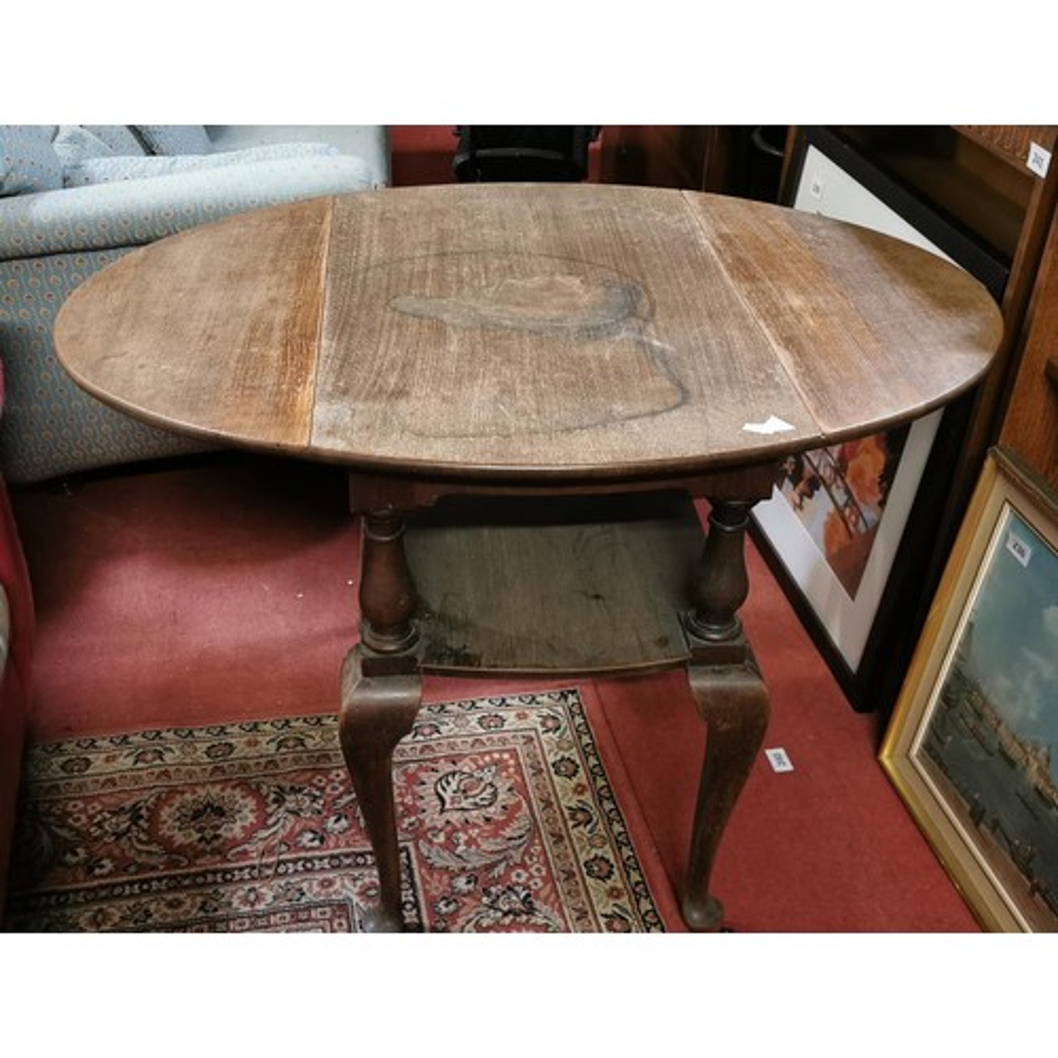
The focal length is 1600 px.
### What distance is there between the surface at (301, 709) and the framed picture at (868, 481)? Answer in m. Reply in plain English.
Straight line: 0.9 m.

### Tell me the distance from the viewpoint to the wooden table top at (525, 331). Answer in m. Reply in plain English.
I'd estimate 1.8 m.

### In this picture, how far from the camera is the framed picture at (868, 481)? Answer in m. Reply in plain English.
I'd estimate 2.3 m.

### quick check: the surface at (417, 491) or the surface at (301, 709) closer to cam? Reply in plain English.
The nearer one is the surface at (417, 491).

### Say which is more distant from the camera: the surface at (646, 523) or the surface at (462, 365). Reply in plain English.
The surface at (646, 523), it's more distant.

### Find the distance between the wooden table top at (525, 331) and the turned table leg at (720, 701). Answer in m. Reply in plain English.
About 0.5 m apart.

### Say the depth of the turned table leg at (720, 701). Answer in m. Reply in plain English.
Close to 1.9 m.

